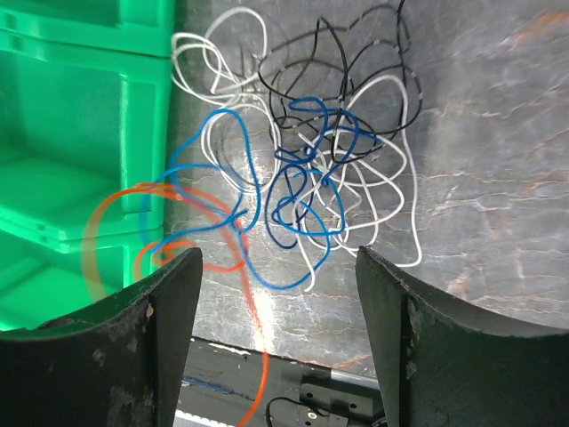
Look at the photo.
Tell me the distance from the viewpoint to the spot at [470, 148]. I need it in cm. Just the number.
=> 21.0
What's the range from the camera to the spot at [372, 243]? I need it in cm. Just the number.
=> 25.3
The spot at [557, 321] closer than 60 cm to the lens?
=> yep
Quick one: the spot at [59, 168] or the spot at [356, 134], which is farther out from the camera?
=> spot at [59, 168]
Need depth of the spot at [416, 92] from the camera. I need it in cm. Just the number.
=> 20.7
